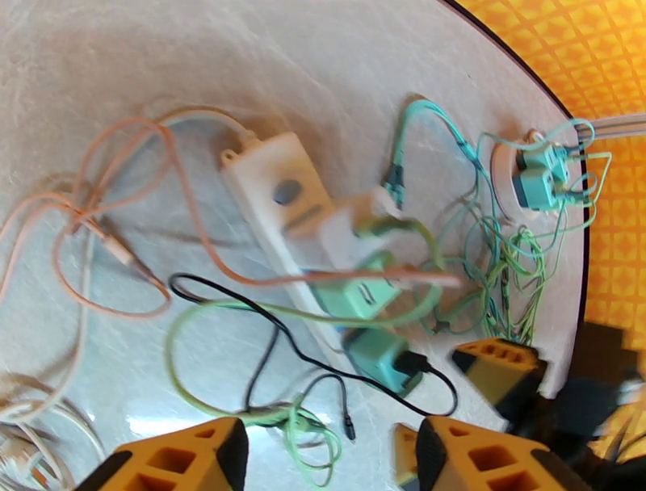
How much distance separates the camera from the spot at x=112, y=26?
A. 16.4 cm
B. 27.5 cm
A
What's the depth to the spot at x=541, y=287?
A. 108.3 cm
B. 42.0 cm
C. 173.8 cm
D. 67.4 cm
B
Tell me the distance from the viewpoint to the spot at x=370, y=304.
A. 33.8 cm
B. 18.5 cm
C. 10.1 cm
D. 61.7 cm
B
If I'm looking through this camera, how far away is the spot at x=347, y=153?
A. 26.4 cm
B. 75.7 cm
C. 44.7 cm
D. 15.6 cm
A
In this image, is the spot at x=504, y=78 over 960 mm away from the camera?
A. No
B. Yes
A
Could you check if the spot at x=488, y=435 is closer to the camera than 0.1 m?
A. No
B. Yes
B
